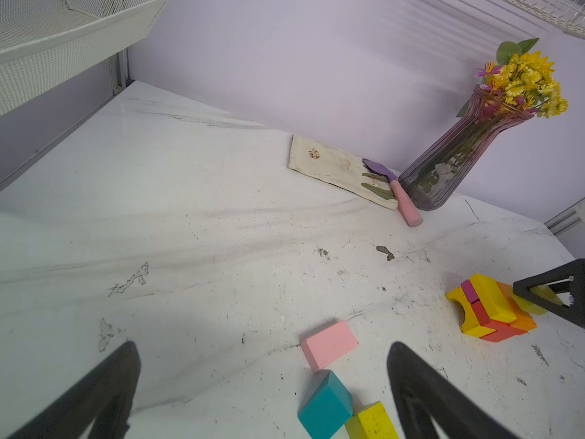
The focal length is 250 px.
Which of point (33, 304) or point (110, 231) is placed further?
point (110, 231)

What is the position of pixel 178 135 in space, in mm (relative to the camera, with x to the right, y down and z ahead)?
(-208, -144, 429)

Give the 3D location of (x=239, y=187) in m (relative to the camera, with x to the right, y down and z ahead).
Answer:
(-0.090, -0.050, 0.401)

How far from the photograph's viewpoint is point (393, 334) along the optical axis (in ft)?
1.097

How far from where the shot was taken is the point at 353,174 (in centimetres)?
54.4

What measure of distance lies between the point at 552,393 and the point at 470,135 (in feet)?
1.237

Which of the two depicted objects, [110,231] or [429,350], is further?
[429,350]

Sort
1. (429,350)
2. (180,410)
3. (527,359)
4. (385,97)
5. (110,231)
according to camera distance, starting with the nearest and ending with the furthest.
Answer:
(180,410) < (110,231) < (429,350) < (527,359) < (385,97)

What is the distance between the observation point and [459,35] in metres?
0.493

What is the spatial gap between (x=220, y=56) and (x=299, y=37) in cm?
16.2

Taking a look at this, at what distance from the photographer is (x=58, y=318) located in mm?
203

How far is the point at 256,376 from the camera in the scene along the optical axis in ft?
0.790

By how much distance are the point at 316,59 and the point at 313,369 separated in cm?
50.9

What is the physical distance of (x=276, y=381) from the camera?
0.805ft

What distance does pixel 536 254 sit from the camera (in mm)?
630

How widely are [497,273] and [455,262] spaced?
0.320ft

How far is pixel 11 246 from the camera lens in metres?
0.221

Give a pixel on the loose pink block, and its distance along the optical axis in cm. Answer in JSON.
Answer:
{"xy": [329, 344], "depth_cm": 27.5}
